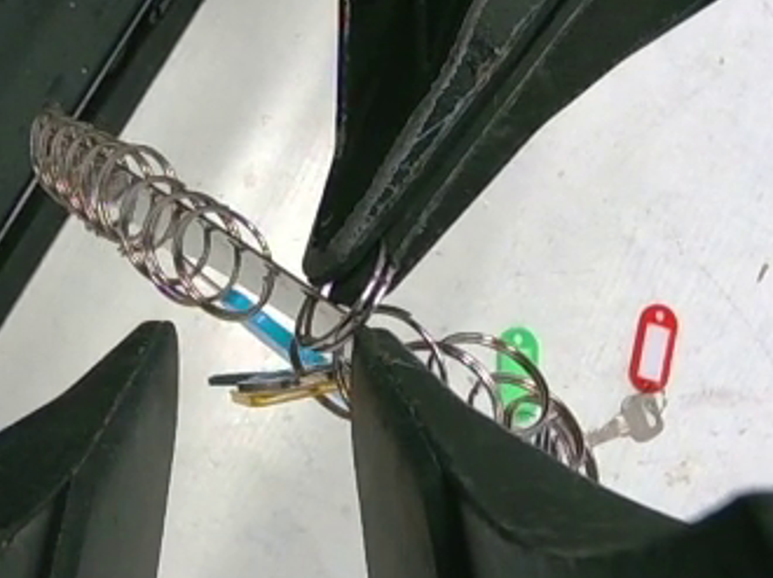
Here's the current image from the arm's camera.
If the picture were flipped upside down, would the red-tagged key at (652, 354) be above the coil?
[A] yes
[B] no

[A]

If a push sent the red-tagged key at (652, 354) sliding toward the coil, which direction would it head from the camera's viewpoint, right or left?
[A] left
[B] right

[A]

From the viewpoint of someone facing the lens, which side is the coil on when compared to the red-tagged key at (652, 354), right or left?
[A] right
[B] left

[A]

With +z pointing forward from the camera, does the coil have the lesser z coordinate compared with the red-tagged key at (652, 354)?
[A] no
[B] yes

[B]

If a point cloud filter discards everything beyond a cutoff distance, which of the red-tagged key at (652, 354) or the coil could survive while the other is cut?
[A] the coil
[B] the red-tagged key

[A]

